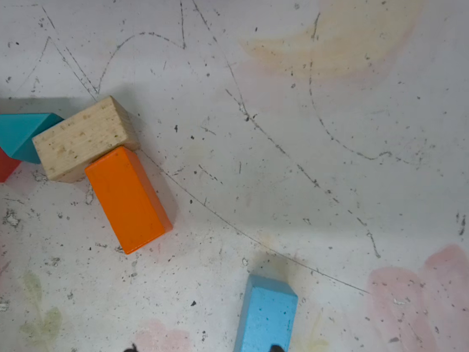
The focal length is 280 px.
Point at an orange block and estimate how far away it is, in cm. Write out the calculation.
Pixel: (126, 197)
Edges: (106, 154), (150, 242)
Apparent size = sqrt((150 - 106)^2 + (242 - 154)^2) = 98 px
Actual size: about 5.9 cm
Depth = focal length * actual size / apparent size = 280 * 5.9 / 98 = 16.9 cm
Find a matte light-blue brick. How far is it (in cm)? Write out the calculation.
Pixel: (264, 327)
Edges: (238, 328), (290, 339)
Apparent size = sqrt((290 - 238)^2 + (339 - 328)^2) = 53 px
Actual size: about 3.2 cm
Depth = focal length * actual size / apparent size = 280 * 3.2 / 53 = 16.9 cm
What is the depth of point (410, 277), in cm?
19.3
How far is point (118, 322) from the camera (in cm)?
21.0
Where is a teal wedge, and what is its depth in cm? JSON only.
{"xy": [15, 134], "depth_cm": 18.6}
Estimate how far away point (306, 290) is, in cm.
19.9
